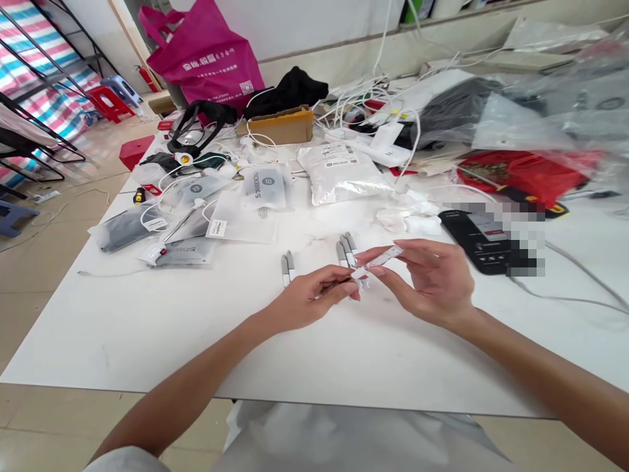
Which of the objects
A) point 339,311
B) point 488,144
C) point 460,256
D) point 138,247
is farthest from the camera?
point 488,144

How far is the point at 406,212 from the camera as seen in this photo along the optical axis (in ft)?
1.44

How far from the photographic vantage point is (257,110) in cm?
59.7

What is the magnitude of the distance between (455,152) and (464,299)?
46.0 centimetres

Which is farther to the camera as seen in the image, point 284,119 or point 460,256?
point 284,119

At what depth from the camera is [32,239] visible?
4.059 ft

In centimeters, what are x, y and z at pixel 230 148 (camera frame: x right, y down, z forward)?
(-29.3, -40.2, 67.2)

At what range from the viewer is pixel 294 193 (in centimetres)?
50.2

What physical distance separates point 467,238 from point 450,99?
413 mm

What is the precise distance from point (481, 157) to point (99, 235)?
35.55 inches

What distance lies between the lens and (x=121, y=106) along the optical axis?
97.78 inches

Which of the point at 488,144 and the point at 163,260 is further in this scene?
the point at 488,144

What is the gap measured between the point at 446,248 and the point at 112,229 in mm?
629

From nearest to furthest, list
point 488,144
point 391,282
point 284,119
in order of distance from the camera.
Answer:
point 391,282
point 488,144
point 284,119

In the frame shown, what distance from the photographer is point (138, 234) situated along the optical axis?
41.8 centimetres

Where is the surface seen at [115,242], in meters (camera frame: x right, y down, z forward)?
(-0.468, 0.021, 0.398)

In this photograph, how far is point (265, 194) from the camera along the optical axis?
0.47 meters

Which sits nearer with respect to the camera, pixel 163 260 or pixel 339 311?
pixel 339 311

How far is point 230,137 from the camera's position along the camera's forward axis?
26.10 inches

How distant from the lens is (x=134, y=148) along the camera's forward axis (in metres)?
1.19

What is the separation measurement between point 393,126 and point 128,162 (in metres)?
1.58

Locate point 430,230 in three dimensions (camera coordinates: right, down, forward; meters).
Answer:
(0.211, -0.012, 0.445)

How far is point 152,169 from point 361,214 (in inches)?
22.63
